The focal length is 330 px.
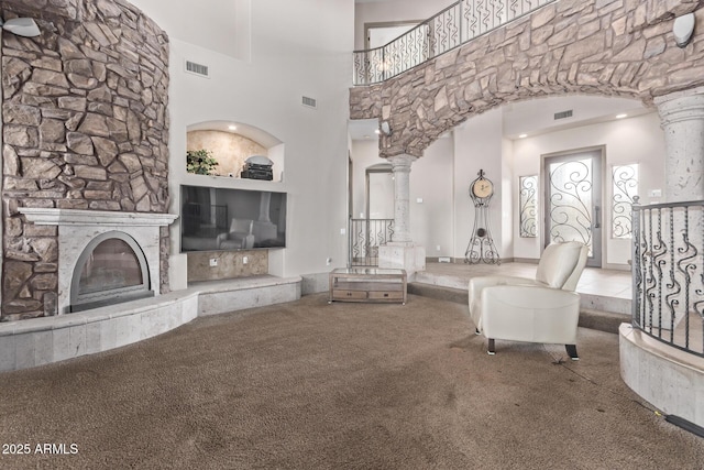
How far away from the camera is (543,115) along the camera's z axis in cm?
666

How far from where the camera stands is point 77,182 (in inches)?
129

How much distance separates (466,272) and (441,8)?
5988 mm

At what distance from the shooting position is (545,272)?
3270 millimetres

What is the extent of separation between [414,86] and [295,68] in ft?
6.65

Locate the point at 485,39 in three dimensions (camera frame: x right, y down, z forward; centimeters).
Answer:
(183, -269, 450)

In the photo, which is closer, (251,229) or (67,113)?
(67,113)

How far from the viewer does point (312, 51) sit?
18.9ft

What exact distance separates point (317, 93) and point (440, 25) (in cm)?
258

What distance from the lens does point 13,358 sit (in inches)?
105

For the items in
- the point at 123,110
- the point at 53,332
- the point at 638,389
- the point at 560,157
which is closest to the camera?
the point at 638,389

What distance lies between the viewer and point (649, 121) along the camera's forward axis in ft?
19.0

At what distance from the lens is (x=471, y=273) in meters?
5.77

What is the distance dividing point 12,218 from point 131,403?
2.25m

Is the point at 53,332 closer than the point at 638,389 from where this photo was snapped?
No

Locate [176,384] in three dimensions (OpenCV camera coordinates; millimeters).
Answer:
(-1262, 1076, 2355)

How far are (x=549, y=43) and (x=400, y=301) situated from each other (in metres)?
3.75

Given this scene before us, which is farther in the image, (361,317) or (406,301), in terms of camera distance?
(406,301)

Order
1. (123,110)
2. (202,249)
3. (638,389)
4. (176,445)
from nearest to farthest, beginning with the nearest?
1. (176,445)
2. (638,389)
3. (123,110)
4. (202,249)

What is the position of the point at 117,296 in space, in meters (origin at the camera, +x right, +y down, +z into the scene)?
(-2.54, 0.67, 3.54)

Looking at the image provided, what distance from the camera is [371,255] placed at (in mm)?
8102

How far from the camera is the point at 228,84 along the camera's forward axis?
4.77 metres

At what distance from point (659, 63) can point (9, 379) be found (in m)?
6.14
